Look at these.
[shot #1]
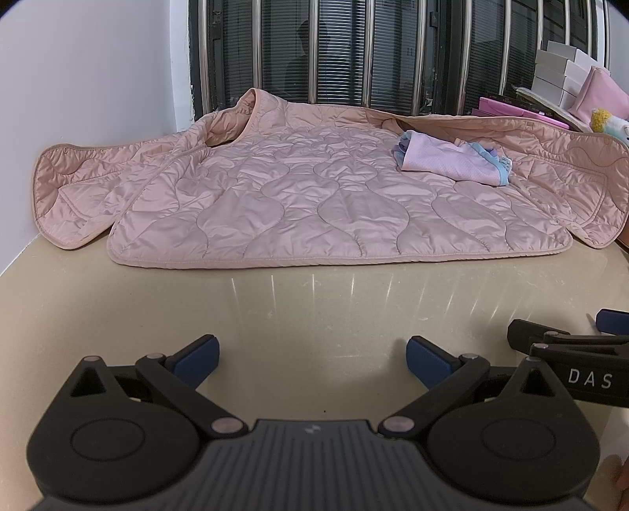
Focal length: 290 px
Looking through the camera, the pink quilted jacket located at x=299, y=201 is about 0.287 m away.
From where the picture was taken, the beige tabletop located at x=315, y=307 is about 0.184 m away.
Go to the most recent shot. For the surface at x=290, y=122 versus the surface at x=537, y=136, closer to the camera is the surface at x=537, y=136.
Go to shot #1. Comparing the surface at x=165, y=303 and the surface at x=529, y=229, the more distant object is the surface at x=529, y=229.
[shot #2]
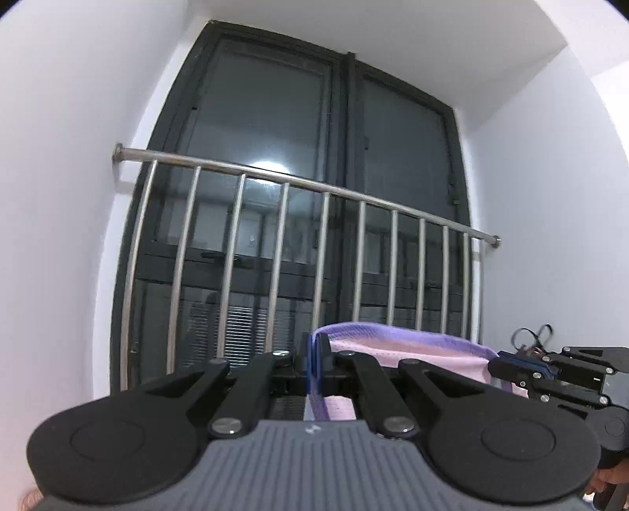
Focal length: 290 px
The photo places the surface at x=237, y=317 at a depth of 0.811 m.
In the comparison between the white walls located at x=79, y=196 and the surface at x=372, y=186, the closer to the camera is the white walls located at x=79, y=196.
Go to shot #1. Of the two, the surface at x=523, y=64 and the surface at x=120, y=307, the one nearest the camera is the surface at x=120, y=307.
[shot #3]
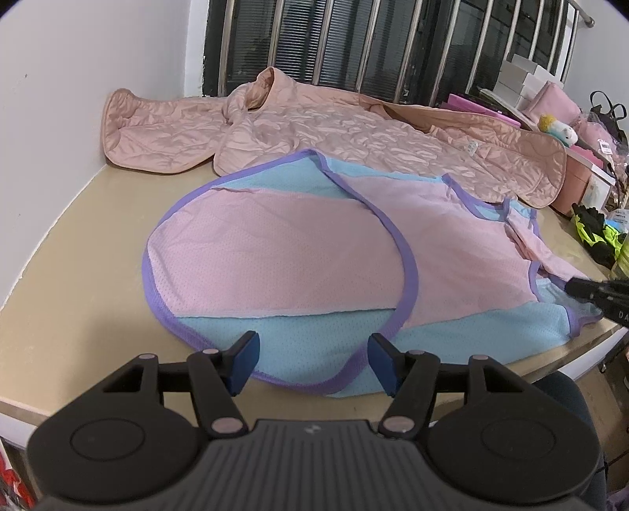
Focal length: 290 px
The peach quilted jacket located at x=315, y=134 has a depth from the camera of 0.473 m.
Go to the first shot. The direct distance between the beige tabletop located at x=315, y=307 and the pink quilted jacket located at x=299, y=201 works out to 0.139 m.
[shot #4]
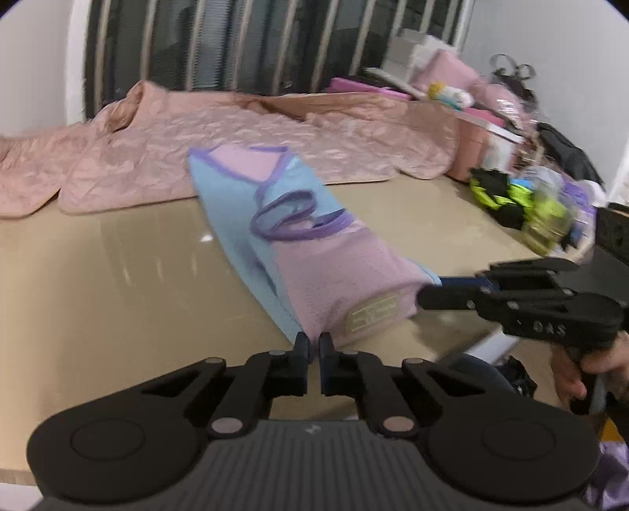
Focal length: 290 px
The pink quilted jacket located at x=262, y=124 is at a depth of 0.586 m.
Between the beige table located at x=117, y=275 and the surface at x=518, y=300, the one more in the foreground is the surface at x=518, y=300.
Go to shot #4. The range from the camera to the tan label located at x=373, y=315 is 0.191 m.
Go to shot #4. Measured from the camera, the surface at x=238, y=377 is 0.082 m away.
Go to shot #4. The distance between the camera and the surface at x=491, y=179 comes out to 0.475 m.
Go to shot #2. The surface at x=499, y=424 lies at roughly 0.051 m from the camera.
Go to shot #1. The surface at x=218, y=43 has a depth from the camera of 0.576 m.
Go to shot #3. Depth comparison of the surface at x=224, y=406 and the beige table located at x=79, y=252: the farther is the beige table located at x=79, y=252.
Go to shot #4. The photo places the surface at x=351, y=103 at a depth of 0.662 m.
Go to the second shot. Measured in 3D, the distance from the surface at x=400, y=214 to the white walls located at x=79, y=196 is 1.039 m.
